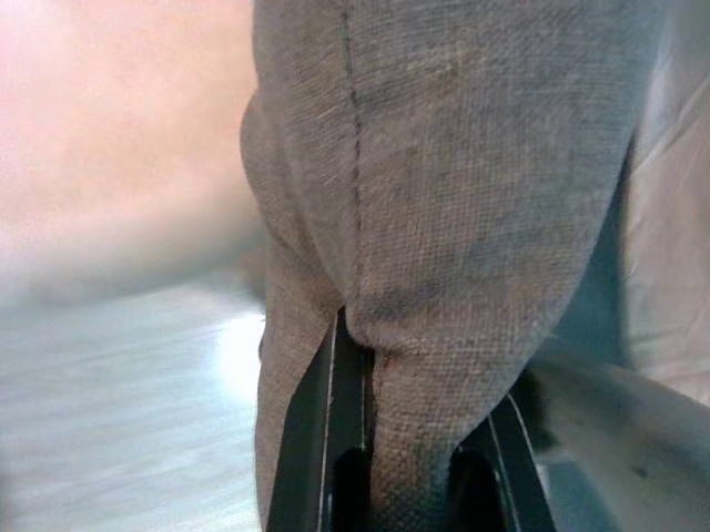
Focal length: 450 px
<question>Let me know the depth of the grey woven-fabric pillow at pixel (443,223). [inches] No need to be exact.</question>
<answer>I'd say 3 inches.</answer>
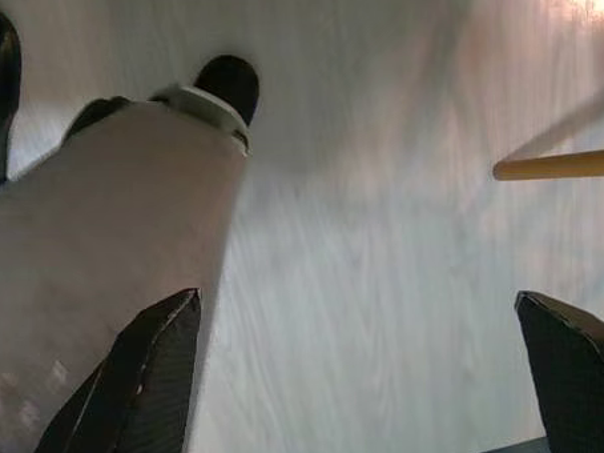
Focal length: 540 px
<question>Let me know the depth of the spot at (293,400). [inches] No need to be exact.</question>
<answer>I'd say 29 inches.</answer>
